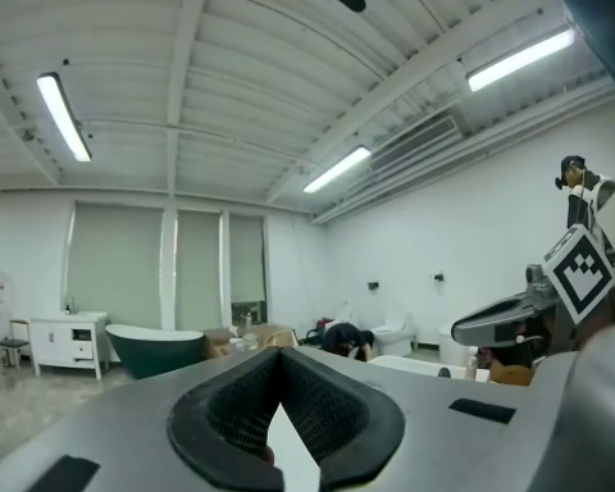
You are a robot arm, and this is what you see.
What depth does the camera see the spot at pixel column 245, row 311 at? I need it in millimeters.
The spot at pixel column 245, row 311 lies at roughly 3195 mm from the camera.
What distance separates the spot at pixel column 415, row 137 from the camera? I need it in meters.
From where the picture was taken, the spot at pixel column 415, row 137 is about 2.228 m away.
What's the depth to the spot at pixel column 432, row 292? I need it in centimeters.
The spot at pixel column 432, row 292 has a depth from the camera of 262.4 cm.
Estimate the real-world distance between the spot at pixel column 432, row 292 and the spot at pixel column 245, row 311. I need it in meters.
The spot at pixel column 245, row 311 lies at a distance from the spot at pixel column 432, row 292 of about 3.021 m.
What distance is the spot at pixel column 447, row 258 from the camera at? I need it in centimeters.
The spot at pixel column 447, row 258 has a depth from the camera of 250.1 cm.
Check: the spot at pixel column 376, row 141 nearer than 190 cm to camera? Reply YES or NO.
NO.
